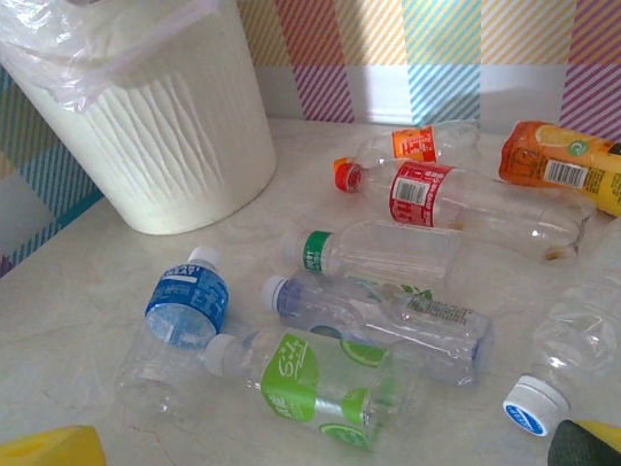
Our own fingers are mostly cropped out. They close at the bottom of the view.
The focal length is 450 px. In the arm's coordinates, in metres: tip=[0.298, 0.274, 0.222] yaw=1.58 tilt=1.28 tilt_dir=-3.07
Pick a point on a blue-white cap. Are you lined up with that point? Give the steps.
Blue-white cap: at (536, 406)
Going straight down, the gripper lands: below the picture
Offset right in the picture ~ 0.090 m
Offset up in the picture ~ 0.096 m
Picture right, in the arm's axes = (cos(yaw), sin(yaw)) = (cos(1.58), sin(1.58)) = (-0.009, 1.000)
Picture up, in the arm's axes = (-sin(yaw), cos(yaw)) = (-1.000, -0.009)
Move = offset right * picture right + offset up * picture up = 0.090 * (-0.009, 1.000) + 0.096 * (-1.000, -0.009) = (-0.097, 0.089) m
New position = tip + move = (0.298, 0.274) + (-0.097, 0.089) = (0.201, 0.363) m
Length of the move = sqrt((-0.097)**2 + 0.089**2) = 0.132 m
Lined up (within 0.02 m)? 0.132 >= 0.02, so no
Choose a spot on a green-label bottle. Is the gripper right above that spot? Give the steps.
Green-label bottle: at (315, 391)
Going straight down, the gripper lands: below the picture
Offset right in the picture ~ -0.039 m
Offset up in the picture ~ 0.113 m
Picture right, in the arm's axes = (cos(yaw), sin(yaw)) = (cos(1.58), sin(1.58)) = (-0.009, 1.000)
Picture up, in the arm's axes = (-sin(yaw), cos(yaw)) = (-1.000, -0.009)
Move = offset right * picture right + offset up * picture up = -0.039 * (-0.009, 1.000) + 0.113 * (-1.000, -0.009) = (-0.113, -0.040) m
New position = tip + move = (0.298, 0.274) + (-0.113, -0.040) = (0.185, 0.234) m
Length of the move = sqrt((-0.113)**2 + (-0.040)**2) = 0.120 m
Lined up (within 0.02 m)? 0.120 >= 0.02, so no
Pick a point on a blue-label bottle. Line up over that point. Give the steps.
Blue-label bottle: at (184, 308)
Going straight down, the gripper lands: below the picture
Offset right in the picture ~ -0.147 m
Offset up in the picture ~ 0.205 m
Picture right, in the arm's axes = (cos(yaw), sin(yaw)) = (cos(1.58), sin(1.58)) = (-0.009, 1.000)
Picture up, in the arm's axes = (-sin(yaw), cos(yaw)) = (-1.000, -0.009)
Move = offset right * picture right + offset up * picture up = -0.147 * (-0.009, 1.000) + 0.205 * (-1.000, -0.009) = (-0.204, -0.149) m
New position = tip + move = (0.298, 0.274) + (-0.204, -0.149) = (0.094, 0.125) m
Length of the move = sqrt((-0.204)**2 + (-0.149)**2) = 0.253 m
Lined up before the move (within 0.02 m)? 0.253 >= 0.02, so no
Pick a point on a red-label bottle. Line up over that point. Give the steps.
Red-label bottle: at (463, 201)
Going straight down, the gripper lands: below the picture
Offset right in the picture ~ 0.092 m
Offset up in the picture ~ 0.286 m
Picture right, in the arm's axes = (cos(yaw), sin(yaw)) = (cos(1.58), sin(1.58)) = (-0.009, 1.000)
Picture up, in the arm's axes = (-sin(yaw), cos(yaw)) = (-1.000, -0.009)
Move = offset right * picture right + offset up * picture up = 0.092 * (-0.009, 1.000) + 0.286 * (-1.000, -0.009) = (-0.287, 0.089) m
New position = tip + move = (0.298, 0.274) + (-0.287, 0.089) = (0.011, 0.363) m
Length of the move = sqrt((-0.287)**2 + 0.089**2) = 0.300 m
Lined up before the move (within 0.02 m)? 0.300 >= 0.02, so no
